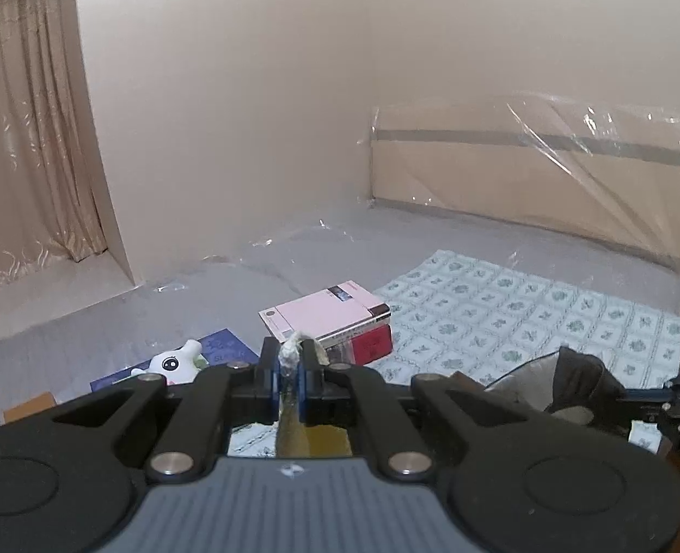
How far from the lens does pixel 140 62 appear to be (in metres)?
1.16

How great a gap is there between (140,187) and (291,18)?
37.63 inches

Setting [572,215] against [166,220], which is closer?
[572,215]

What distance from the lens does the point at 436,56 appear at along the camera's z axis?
1524 millimetres

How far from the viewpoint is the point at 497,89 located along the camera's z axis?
1.37 meters

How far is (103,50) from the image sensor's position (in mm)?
1059

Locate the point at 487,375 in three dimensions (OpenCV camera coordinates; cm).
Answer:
(29.8, 19.9, 76.4)

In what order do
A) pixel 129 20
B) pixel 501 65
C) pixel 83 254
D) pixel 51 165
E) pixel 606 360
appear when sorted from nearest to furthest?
1. pixel 606 360
2. pixel 129 20
3. pixel 501 65
4. pixel 51 165
5. pixel 83 254

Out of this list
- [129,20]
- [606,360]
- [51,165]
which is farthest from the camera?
[51,165]

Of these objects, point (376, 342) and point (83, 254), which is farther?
point (83, 254)

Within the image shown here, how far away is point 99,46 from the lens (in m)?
1.05

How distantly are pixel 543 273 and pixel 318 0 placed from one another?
4.802 ft

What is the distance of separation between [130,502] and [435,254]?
1325mm

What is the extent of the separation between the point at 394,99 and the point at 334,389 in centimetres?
188.9

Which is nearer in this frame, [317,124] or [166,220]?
[166,220]

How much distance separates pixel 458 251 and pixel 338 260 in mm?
403

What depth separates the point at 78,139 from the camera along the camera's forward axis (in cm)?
157.5

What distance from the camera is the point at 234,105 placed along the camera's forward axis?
4.755ft

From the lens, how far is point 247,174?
5.144 feet

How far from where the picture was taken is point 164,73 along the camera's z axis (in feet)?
4.04

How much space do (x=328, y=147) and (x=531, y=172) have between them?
2.975ft

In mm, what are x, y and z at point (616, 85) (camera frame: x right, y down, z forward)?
(948, -599, 1015)

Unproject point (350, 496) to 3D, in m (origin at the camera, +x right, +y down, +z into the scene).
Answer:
(0.003, 0.034, 0.056)
